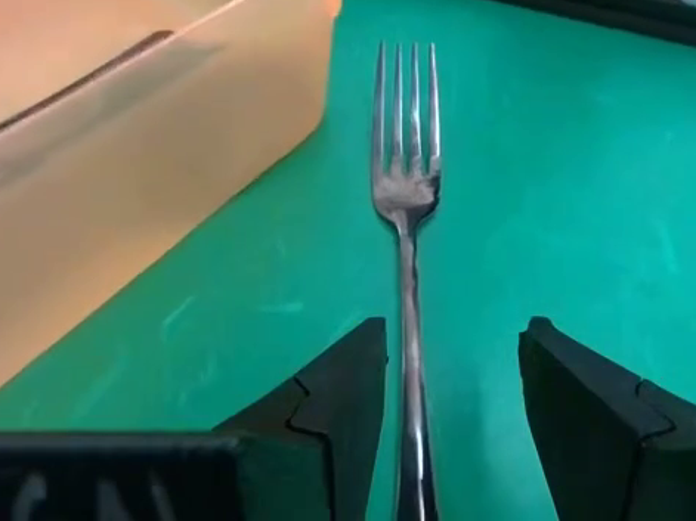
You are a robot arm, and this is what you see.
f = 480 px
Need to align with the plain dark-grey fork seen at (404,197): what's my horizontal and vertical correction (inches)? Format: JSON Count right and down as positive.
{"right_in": -0.4, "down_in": -0.6}
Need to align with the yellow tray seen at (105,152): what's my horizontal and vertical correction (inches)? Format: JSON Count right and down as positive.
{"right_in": -3.3, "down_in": -1.5}
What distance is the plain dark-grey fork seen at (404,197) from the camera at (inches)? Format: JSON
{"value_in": 6.7}
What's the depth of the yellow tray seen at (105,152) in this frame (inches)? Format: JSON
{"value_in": 4.5}
